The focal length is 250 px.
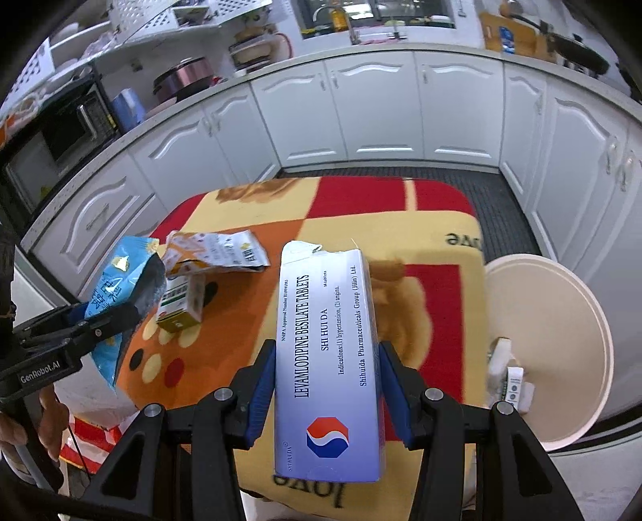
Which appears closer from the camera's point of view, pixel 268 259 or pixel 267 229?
pixel 268 259

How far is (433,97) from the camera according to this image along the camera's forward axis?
0.870 metres

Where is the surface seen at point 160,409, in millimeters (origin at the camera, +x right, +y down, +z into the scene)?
(-54, 41, 62)

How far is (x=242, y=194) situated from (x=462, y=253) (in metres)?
0.352

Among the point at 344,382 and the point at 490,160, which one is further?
the point at 490,160

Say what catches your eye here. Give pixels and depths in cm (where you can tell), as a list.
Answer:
- white tablet box [327, 340]: 10.3 cm
- cream round bin [561, 340]
- dark floor mat [493, 192]: 98.0 cm

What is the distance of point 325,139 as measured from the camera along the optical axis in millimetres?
1260

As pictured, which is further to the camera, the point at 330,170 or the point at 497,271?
the point at 330,170

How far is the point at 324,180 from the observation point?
356mm

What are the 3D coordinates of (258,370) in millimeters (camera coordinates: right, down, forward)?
(-25, 33, 90)

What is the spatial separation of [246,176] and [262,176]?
5.96 inches

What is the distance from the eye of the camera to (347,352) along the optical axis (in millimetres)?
99

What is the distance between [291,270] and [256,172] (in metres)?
1.342

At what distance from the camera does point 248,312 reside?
9.23 inches

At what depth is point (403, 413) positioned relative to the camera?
71 millimetres

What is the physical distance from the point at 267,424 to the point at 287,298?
0.364ft

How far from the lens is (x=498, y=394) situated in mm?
346

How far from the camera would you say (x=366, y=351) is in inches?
3.80
